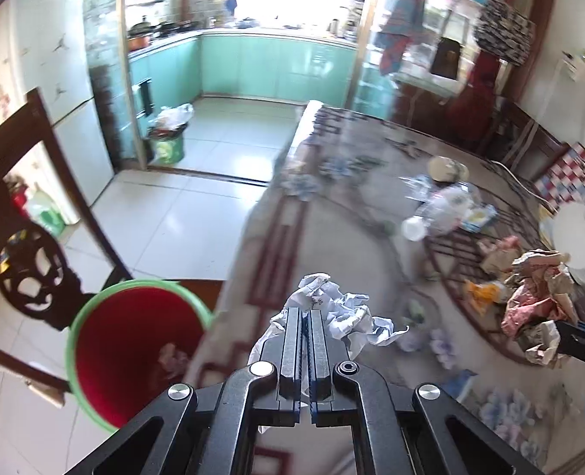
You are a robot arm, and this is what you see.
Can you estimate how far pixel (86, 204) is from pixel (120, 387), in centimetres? 35.8 cm
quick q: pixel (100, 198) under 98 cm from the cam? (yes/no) no
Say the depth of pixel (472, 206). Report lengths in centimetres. 36.1 cm
